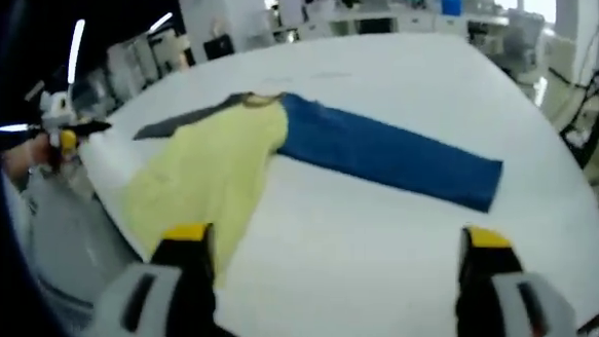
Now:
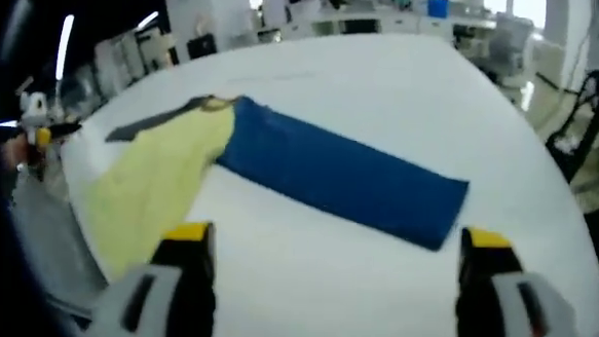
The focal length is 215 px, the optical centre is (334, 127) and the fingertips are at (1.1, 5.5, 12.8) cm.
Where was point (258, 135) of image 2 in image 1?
[316, 127]
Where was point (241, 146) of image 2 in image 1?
[302, 137]
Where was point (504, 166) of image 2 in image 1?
[527, 151]
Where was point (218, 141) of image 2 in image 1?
[274, 134]
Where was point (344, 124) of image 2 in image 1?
[393, 116]
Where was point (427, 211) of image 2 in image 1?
[471, 186]
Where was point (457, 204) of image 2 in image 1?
[495, 180]
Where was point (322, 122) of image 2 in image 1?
[372, 115]
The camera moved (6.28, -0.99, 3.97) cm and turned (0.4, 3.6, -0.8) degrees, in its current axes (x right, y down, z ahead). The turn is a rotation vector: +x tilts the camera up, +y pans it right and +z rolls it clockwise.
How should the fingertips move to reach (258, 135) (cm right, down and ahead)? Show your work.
Match in image 1: (316, 127)
Lens distortion: too large to triangulate
Depth ~ 32.3 cm
Right of the camera ~ -11.9 cm
Down from the camera ~ 1.1 cm
Offset = (right, down, depth) - fingertips = (-11.9, 1.1, 32.3) - (1.1, 5.5, 12.8) = (-13.0, -4.4, 19.5) cm
Is that point where the fingertips would close? no
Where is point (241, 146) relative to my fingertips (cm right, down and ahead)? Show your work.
Match in image 1: (302, 137)
Lens distortion: too large to triangulate
Depth ~ 30.2 cm
Right of the camera ~ -13.9 cm
Down from the camera ~ 2.8 cm
Offset = (right, down, depth) - fingertips = (-13.9, 2.8, 30.2) - (1.1, 5.5, 12.8) = (-15.0, -2.7, 17.4) cm
Is that point where the fingertips would close? no
